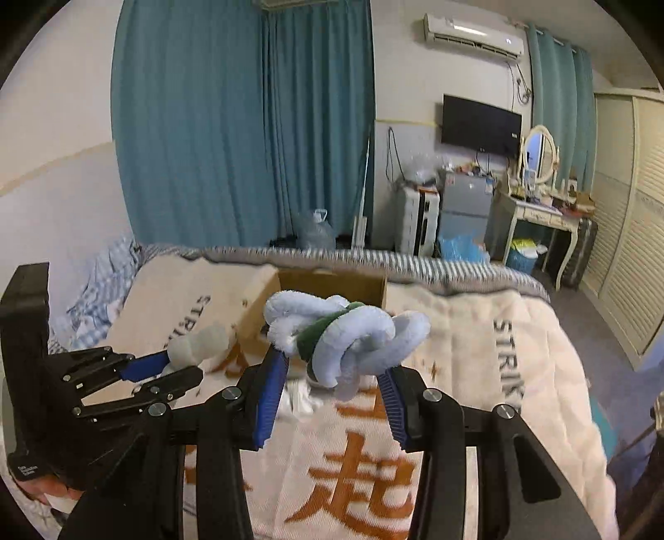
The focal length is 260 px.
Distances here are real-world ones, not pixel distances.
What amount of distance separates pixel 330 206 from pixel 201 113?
4.647ft

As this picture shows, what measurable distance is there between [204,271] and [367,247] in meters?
1.838

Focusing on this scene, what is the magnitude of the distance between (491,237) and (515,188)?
0.487m

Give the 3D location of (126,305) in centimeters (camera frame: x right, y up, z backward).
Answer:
(-51.6, -6.9, -48.9)

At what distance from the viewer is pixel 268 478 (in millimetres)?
263

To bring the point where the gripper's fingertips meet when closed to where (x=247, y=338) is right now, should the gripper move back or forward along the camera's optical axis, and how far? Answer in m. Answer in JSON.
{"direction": "forward", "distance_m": 0.234}

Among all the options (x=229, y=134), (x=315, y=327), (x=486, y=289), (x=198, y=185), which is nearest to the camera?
(x=315, y=327)

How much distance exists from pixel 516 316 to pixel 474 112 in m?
1.894

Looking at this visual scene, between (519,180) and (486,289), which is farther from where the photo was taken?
(519,180)

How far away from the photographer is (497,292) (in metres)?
0.549

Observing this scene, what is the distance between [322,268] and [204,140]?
3.909 ft

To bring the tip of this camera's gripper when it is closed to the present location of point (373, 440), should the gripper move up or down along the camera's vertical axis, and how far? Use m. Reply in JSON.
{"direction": "down", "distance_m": 0.194}

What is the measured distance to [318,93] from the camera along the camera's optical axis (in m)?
1.773

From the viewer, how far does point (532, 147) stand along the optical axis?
145.7 centimetres

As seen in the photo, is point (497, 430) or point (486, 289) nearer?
point (497, 430)

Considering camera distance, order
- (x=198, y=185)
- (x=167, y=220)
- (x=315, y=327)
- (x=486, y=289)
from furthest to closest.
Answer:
(x=198, y=185) > (x=167, y=220) > (x=486, y=289) > (x=315, y=327)

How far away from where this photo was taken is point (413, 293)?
59.0cm

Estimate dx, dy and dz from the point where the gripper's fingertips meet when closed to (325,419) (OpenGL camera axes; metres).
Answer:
(-0.010, -0.179, -0.219)

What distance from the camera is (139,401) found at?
0.111 m

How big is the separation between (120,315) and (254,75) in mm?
2019

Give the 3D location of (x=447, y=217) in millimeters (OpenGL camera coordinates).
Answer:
(844, 449, -1702)

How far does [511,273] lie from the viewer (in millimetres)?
623

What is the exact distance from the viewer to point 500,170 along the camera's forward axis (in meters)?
1.708

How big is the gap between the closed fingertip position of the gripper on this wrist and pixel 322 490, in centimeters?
26.8

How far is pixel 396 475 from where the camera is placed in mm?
250

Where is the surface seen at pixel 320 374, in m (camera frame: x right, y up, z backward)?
(-0.005, -0.039, -0.098)

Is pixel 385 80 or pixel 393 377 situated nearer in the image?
pixel 393 377
